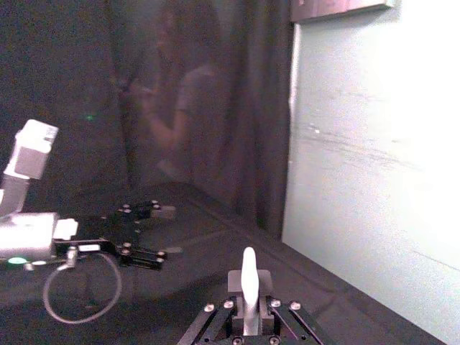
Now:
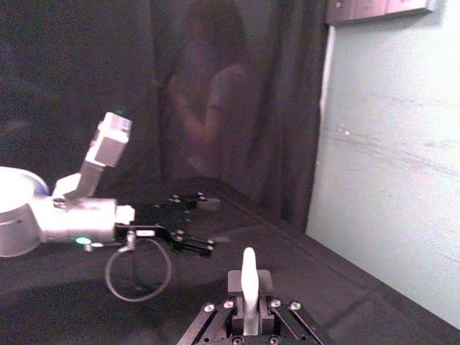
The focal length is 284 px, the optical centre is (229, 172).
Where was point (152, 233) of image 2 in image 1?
[97, 247]
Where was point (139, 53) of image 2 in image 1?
[96, 56]
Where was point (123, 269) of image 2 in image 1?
[75, 286]
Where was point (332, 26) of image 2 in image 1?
[297, 24]
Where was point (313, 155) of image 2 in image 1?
[284, 155]
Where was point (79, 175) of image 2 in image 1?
[2, 190]
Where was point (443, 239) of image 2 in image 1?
[412, 235]
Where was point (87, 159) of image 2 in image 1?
[6, 172]
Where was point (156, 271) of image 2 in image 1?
[112, 286]
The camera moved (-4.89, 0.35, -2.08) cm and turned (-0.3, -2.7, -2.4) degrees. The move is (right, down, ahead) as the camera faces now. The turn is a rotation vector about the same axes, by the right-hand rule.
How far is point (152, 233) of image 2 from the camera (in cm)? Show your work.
Same point in image 1: (97, 247)
Lens distortion: small
Corrected for the turn = (97, 247) rotated by (0.3, 2.7, 2.4) degrees = (110, 239)
Shift in x = 110 - 152 = -42 px
Pixels from centre = 110 - 229 = -119 px
Depth = (focal length * move right - pixels from centre * move ahead) / shift = (284 * (-4.89) - (-119) * (-2.08)) / (-42) = (-1388.76 - 247.52) / (-42) = -1636.28 / (-42) = 39.0 cm
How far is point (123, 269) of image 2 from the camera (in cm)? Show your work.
Same point in image 1: (75, 286)
Lens distortion: small
Corrected for the turn = (75, 286) rotated by (0.3, 2.7, 2.4) degrees = (88, 275)
Shift in x = 88 - 123 = -35 px
Pixels from centre = 88 - 229 = -141 px
Depth = (focal length * move right - pixels from centre * move ahead) / shift = (284 * (-4.89) - (-141) * (-2.08)) / (-35) = (-1388.76 - 293.28) / (-35) = -1682.04 / (-35) = 48.1 cm
